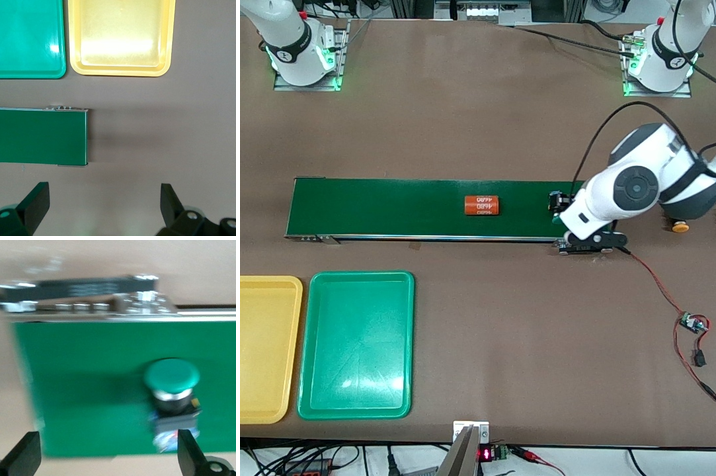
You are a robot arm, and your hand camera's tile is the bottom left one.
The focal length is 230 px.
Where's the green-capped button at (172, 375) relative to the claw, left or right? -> right
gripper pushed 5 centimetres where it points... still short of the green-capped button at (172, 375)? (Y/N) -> N
